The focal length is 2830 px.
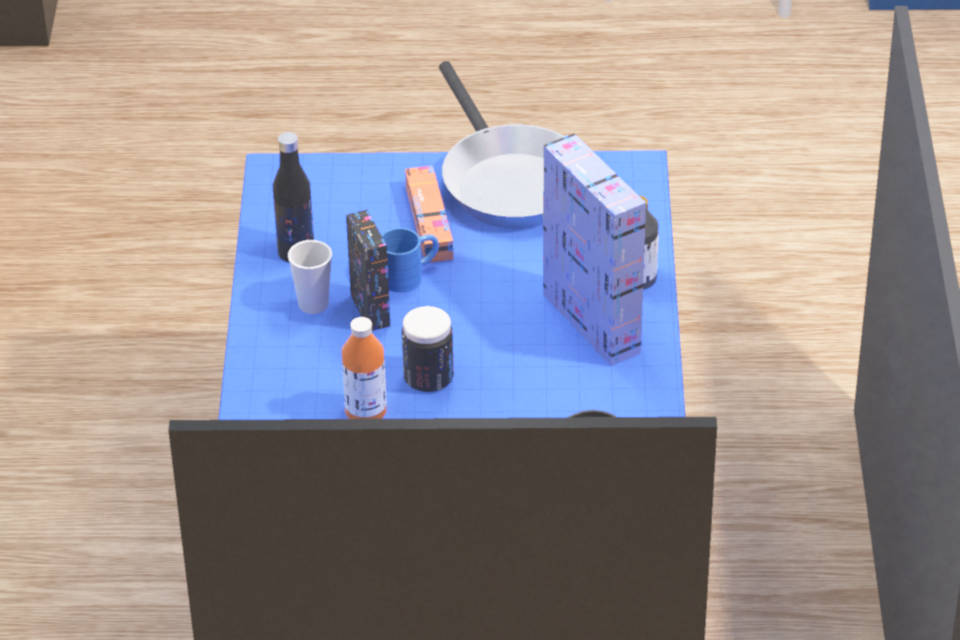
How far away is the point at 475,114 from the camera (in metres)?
4.733

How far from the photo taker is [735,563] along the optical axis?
487.2cm

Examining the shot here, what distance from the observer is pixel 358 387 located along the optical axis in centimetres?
420.5

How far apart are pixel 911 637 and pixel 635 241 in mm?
783

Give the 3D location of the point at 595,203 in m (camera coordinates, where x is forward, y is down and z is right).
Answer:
(4.183, -0.172, 0.170)

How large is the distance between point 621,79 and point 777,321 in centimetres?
80.4

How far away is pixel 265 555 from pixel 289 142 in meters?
0.778

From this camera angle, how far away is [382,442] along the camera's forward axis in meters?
3.750

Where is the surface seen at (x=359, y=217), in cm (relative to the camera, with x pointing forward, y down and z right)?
(435.6, -15.7, -18.5)

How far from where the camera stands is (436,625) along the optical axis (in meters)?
3.989

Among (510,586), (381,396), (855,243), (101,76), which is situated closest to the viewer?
(510,586)

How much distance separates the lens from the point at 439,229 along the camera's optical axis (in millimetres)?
4528

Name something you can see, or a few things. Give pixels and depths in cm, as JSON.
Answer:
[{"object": "cup", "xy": [311, 275], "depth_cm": 437.7}, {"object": "bottle", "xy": [291, 198], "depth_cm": 444.3}]

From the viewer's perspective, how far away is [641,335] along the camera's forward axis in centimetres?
433.7

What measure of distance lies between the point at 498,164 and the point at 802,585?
0.889 metres

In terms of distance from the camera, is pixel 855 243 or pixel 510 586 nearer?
pixel 510 586

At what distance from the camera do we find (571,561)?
3.900 m

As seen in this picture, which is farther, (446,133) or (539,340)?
(446,133)
